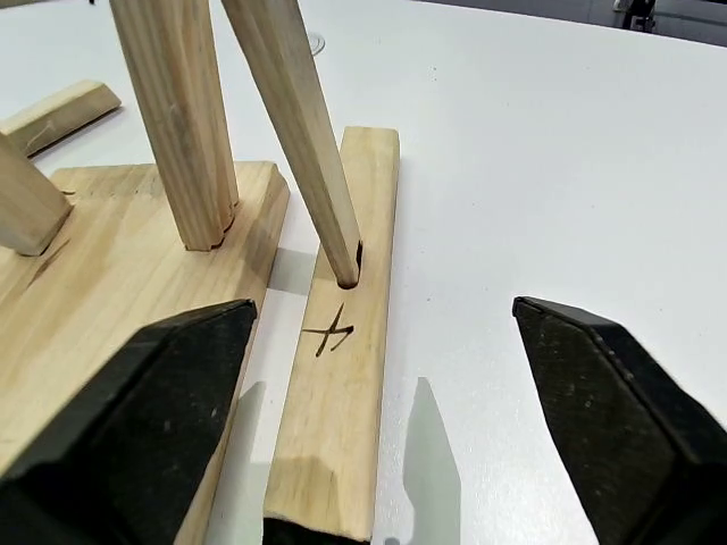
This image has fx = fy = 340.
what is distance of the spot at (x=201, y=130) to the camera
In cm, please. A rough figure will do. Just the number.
14
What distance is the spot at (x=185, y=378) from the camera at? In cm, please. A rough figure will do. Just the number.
7
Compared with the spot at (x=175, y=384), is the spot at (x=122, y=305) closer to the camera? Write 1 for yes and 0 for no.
0
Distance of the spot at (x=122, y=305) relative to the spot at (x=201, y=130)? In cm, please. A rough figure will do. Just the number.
9
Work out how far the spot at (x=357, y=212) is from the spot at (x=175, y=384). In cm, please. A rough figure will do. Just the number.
13
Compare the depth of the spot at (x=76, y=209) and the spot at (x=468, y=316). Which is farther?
spot at (x=76, y=209)
